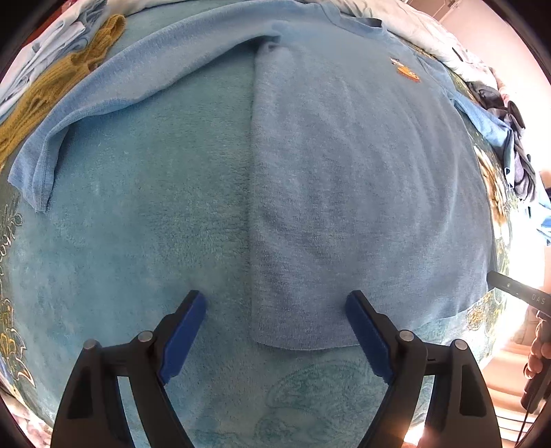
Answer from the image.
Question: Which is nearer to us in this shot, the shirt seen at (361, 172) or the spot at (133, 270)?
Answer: the spot at (133, 270)

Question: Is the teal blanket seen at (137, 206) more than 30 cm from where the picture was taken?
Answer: no

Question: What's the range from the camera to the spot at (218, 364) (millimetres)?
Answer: 103 mm

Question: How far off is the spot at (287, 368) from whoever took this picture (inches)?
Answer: 4.2 in

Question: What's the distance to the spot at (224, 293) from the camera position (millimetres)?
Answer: 113 mm

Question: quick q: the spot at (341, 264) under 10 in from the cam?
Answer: yes

